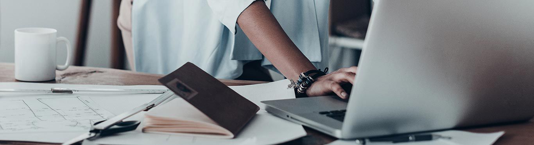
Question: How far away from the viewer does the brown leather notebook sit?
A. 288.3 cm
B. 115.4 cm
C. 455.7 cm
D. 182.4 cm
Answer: B

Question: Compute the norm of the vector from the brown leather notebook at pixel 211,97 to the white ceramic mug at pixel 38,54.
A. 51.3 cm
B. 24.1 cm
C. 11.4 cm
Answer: A

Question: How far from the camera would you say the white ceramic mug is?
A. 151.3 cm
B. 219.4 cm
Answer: A

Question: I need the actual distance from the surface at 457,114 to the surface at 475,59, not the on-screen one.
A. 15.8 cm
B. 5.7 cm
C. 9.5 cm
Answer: C

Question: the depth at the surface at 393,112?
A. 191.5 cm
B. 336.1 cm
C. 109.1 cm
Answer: C

